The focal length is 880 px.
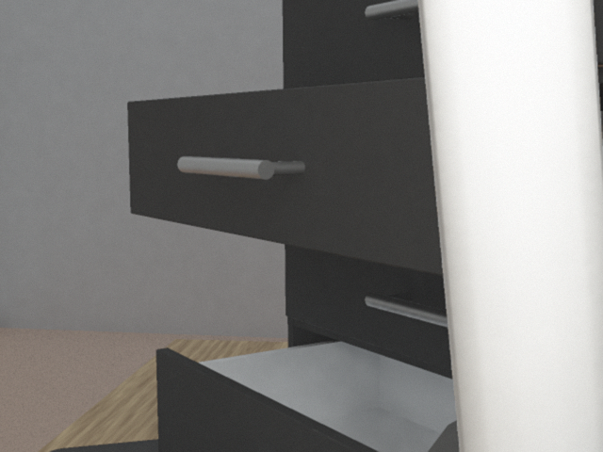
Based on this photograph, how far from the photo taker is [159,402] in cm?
78.4

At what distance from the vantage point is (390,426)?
856 millimetres

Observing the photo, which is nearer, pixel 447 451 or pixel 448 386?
pixel 447 451

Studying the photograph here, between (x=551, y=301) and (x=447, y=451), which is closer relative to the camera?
(x=551, y=301)

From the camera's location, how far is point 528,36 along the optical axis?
0.24m

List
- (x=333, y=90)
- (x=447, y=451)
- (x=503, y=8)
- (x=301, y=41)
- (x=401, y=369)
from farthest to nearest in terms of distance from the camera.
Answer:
(x=401, y=369)
(x=301, y=41)
(x=333, y=90)
(x=447, y=451)
(x=503, y=8)

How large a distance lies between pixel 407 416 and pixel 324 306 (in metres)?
0.16

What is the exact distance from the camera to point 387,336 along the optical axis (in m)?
0.72

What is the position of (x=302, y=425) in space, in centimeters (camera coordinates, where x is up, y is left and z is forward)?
(-13.1, -0.1, 58.1)

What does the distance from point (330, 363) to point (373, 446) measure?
10.5 cm

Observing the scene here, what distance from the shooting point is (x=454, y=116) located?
0.25 metres

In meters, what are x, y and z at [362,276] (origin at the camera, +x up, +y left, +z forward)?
(-0.042, -0.051, 0.744)

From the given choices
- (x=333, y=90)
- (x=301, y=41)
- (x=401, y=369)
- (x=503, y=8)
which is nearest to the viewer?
(x=503, y=8)

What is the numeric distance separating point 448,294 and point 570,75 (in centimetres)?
7.5

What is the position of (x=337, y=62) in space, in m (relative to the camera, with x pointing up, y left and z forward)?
(0.139, -0.031, 0.753)

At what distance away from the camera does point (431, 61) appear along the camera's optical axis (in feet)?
0.84

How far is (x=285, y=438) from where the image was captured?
0.60 m

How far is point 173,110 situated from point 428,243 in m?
0.30

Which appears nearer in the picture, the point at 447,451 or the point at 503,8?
the point at 503,8

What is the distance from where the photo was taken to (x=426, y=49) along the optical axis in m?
0.26

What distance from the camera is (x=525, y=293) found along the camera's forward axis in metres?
0.25

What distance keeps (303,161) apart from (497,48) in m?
0.29

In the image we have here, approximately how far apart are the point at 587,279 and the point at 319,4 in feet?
1.85
